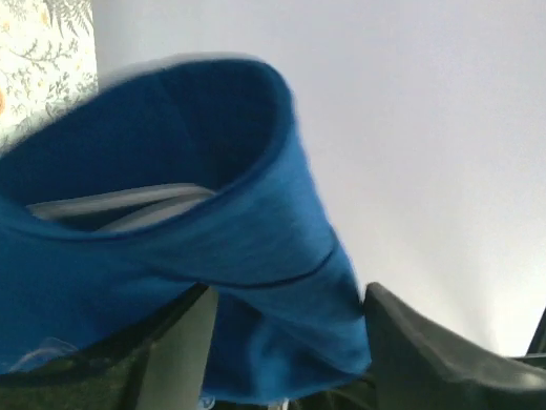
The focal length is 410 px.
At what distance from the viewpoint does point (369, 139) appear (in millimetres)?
784

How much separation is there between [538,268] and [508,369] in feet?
2.959

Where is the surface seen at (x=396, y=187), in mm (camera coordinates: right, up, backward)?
(245, 34, -800)

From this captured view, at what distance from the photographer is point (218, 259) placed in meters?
0.103

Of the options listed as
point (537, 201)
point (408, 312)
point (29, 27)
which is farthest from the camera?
point (537, 201)

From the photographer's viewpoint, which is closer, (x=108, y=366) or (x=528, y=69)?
(x=108, y=366)

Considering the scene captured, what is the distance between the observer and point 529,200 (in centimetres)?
76.2

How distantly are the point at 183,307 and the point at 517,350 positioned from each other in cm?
100.1

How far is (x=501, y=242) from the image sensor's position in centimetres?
79.6

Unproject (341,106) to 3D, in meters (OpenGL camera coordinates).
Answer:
(0.131, 0.185, -0.777)

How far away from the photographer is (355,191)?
2.688ft

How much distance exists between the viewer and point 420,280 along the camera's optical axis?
85.2 centimetres

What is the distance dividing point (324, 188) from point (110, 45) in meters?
0.500

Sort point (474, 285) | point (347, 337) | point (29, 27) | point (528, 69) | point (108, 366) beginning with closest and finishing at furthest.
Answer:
point (108, 366)
point (347, 337)
point (29, 27)
point (528, 69)
point (474, 285)

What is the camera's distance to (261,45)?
77.5 cm

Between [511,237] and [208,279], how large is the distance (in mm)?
842

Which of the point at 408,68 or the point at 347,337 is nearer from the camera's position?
the point at 347,337

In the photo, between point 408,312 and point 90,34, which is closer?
point 408,312

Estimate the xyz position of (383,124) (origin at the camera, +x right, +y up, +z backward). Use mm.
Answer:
(210, 152, -770)

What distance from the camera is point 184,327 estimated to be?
0.325 feet

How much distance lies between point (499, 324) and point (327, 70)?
0.654m

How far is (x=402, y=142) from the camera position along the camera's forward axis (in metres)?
0.773

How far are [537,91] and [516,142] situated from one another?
0.092 meters
